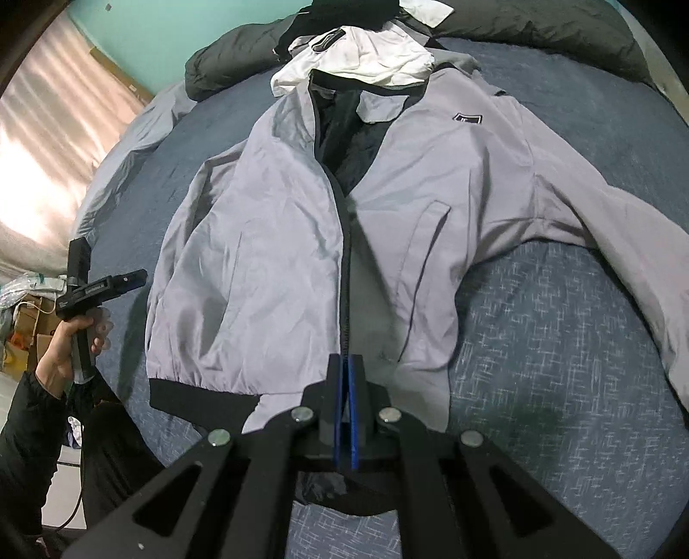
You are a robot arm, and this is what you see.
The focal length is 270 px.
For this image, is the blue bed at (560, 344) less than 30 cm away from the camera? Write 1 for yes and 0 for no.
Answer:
1
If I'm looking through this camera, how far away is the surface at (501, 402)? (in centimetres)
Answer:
about 15.4 cm
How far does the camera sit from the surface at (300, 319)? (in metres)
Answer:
about 0.167 m
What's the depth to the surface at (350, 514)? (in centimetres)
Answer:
about 14.9 cm
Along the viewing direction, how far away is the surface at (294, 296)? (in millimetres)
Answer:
about 177 mm
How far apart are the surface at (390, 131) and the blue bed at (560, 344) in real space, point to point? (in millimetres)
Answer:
about 302 mm
